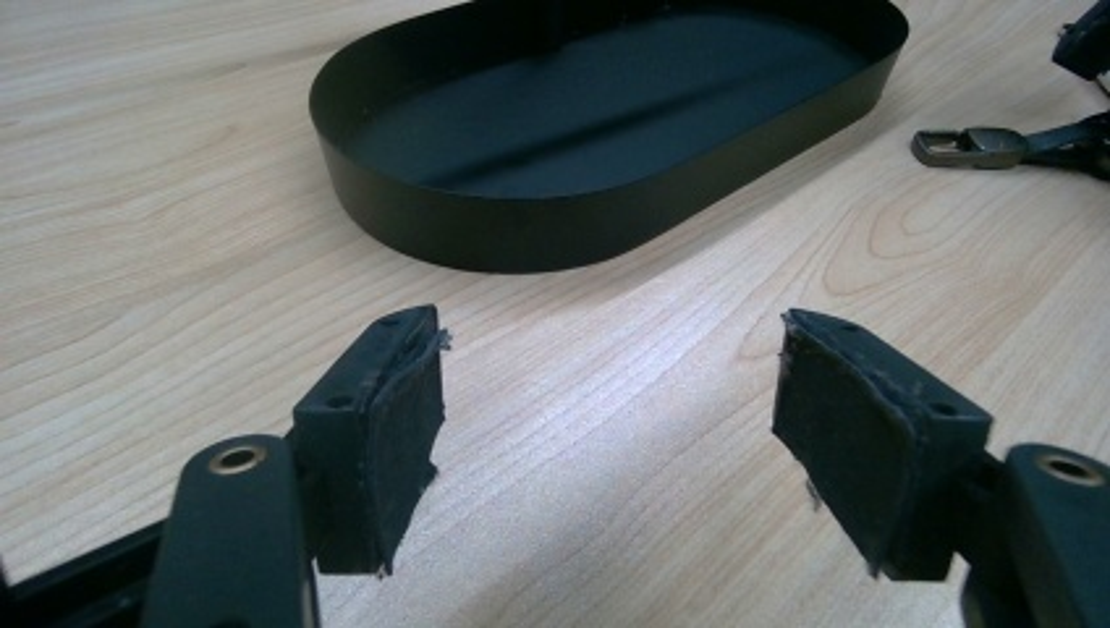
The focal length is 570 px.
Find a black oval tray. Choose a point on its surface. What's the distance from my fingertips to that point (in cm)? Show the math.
Where the fingertips would meet: pixel (603, 352), depth ≈ 11.4 cm
Black oval tray: pixel (537, 126), depth ≈ 25.1 cm
Ahead = object depth - fingertip depth = 25.1 - 11.4 = 13.7 cm
Right of the fingertips ≈ -1.7 cm
Down from the fingertips ≈ -9.0 cm
Total distance = sqrt(ahead^2 + right^2 + down^2) = sqrt(13.7^2 + (-1.7)^2 + (-9.0)^2) = 16.5 cm
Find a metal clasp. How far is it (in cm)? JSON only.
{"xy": [980, 147], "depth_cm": 23.5}
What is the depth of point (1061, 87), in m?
0.290
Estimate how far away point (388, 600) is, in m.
0.119
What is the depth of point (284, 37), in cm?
31.3
